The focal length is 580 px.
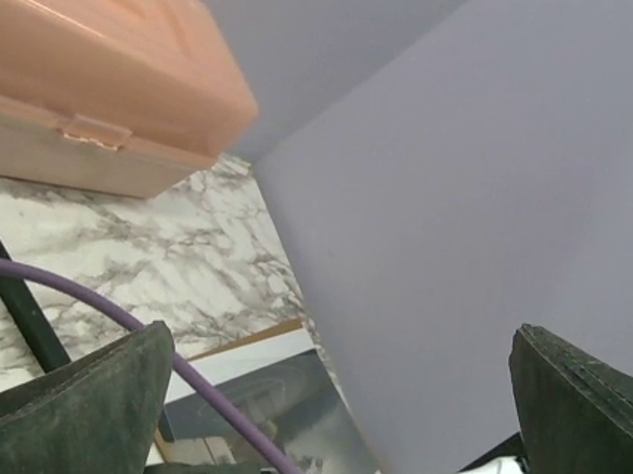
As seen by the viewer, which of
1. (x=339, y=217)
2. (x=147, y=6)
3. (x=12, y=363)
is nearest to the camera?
(x=12, y=363)

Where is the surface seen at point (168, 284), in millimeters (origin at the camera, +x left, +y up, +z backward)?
(190, -62, -770)

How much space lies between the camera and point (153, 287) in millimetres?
742

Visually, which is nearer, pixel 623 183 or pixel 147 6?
pixel 147 6

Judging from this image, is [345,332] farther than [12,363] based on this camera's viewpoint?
Yes

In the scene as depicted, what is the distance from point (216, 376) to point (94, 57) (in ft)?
1.28

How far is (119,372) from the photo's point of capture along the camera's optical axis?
0.12 meters

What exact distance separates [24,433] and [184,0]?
2.474 ft

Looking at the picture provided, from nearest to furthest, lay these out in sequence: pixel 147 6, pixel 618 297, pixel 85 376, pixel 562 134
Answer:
pixel 85 376 → pixel 147 6 → pixel 618 297 → pixel 562 134

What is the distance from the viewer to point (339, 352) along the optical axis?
3.330ft

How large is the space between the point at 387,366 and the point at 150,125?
54.4cm

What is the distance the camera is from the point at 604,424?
0.09 meters

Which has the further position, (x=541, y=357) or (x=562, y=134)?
(x=562, y=134)

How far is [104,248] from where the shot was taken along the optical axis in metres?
0.71

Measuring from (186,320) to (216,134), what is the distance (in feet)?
0.78

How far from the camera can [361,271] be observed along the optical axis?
102.8 centimetres

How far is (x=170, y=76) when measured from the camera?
2.073 feet

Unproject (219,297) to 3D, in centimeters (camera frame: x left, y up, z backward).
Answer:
(13.8, -8.8, -84.6)

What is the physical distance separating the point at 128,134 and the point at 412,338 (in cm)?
54.7

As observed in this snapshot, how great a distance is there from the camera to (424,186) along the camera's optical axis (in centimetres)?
99.4

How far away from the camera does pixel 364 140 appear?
1.08 metres

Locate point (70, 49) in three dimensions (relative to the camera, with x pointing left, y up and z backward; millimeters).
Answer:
(218, 166, -545)

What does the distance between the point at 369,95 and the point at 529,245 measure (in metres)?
0.42
